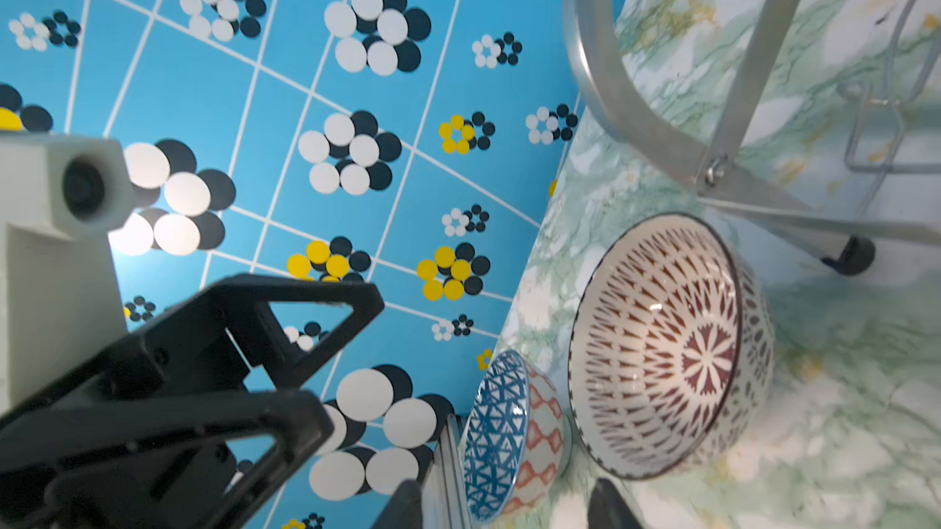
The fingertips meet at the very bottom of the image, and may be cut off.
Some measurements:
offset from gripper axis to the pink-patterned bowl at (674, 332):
right by 10 centimeters / down by 4 centimeters
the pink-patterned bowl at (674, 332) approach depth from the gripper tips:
13 centimeters
